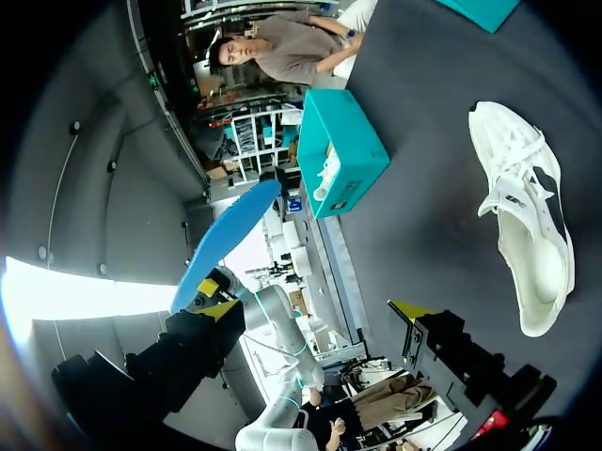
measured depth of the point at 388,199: 50 cm
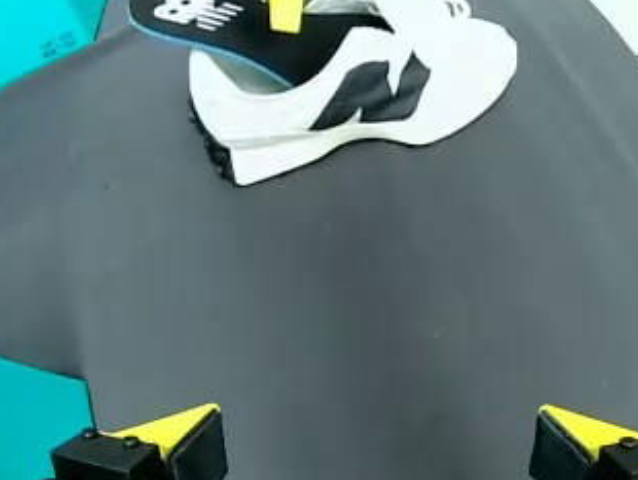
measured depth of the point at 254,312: 31 cm
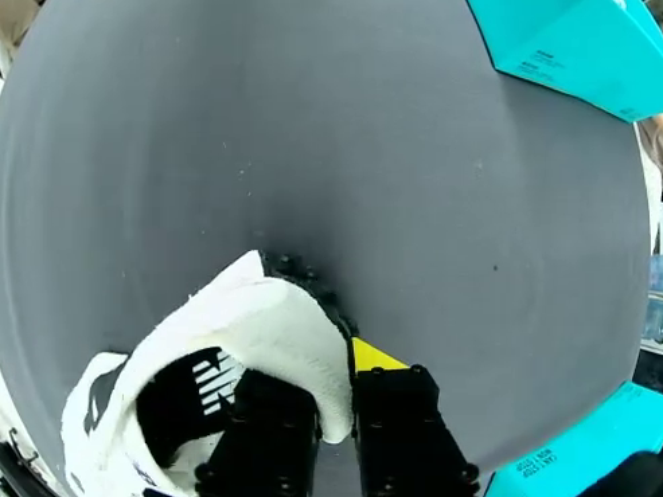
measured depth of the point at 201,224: 17 cm
